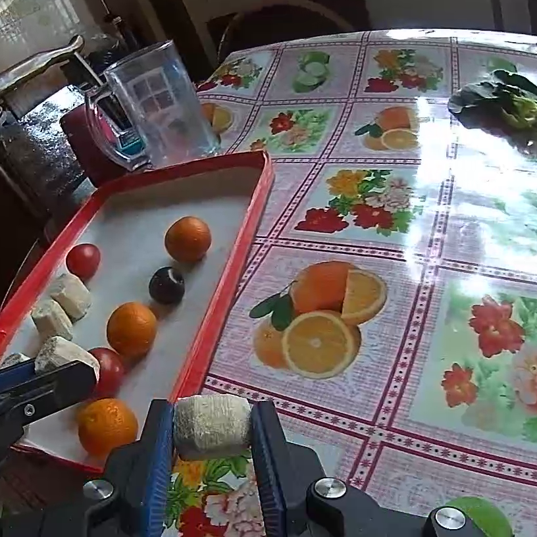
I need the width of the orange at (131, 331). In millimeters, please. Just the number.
33
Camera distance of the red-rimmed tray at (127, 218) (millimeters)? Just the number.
416
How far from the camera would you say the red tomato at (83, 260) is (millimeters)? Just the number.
355
